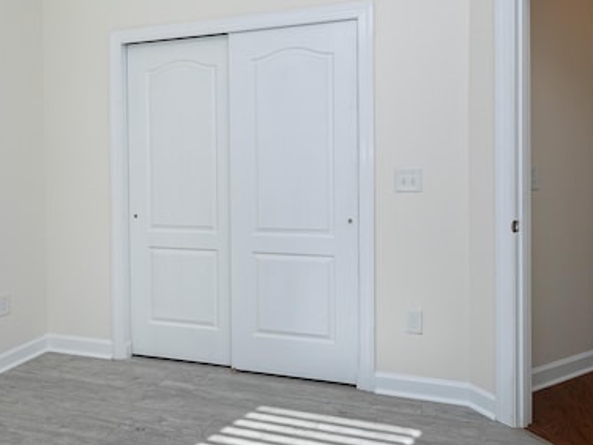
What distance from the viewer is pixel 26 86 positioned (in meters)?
3.25

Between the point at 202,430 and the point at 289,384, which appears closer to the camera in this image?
the point at 202,430

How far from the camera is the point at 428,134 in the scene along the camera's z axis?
276 centimetres

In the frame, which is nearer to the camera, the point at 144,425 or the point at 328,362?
the point at 144,425

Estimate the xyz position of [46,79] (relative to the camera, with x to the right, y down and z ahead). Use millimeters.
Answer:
(-1708, -974, 3394)

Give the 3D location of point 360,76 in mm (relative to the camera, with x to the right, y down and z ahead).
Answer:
(347, -802, 2806)

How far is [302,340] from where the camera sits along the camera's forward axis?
3107 millimetres

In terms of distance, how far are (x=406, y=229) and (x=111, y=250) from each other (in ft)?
6.19

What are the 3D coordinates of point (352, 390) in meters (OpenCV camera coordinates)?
(0.31, 0.93, 2.98)

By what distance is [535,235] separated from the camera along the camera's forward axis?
305 cm

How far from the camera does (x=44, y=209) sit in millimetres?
3474

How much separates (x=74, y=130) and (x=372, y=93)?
1.99 m

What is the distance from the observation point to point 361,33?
278 cm

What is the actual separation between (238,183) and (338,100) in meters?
0.77

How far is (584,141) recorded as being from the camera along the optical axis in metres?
3.14

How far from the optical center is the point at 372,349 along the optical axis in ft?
9.66

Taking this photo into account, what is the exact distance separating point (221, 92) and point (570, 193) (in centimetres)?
217

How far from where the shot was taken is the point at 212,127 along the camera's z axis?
3162 mm

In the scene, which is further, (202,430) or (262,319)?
(262,319)

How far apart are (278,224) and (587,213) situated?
6.10ft

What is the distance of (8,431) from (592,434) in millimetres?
2698
